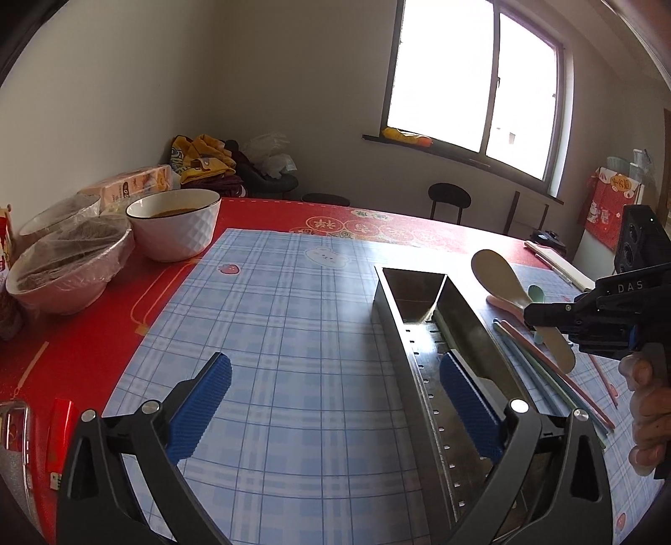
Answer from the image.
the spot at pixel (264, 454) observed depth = 12.9 cm.
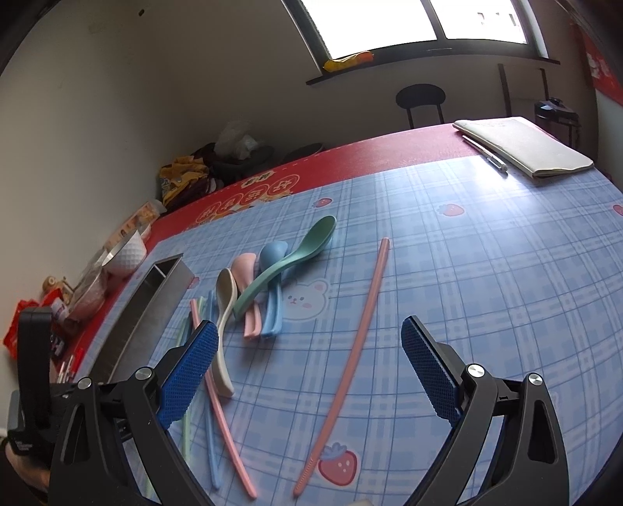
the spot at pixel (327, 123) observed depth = 108.8 cm.
